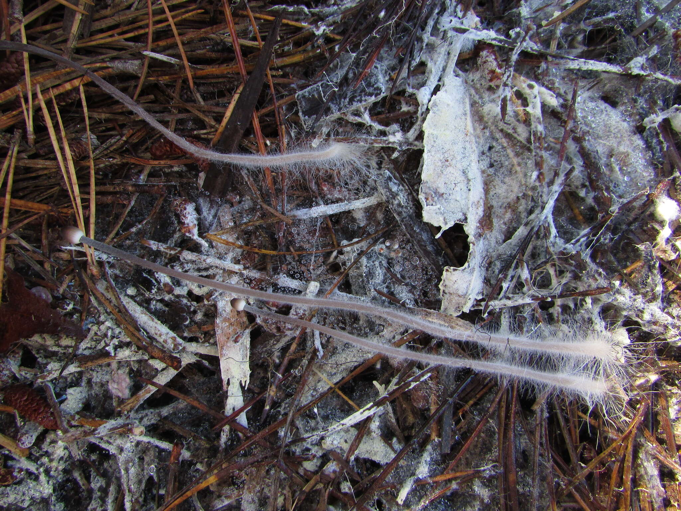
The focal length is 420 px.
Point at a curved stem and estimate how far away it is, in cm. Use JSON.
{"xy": [386, 313], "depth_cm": 9.1}
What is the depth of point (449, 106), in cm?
9.1
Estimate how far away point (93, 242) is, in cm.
8.9
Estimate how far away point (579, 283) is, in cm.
9.3
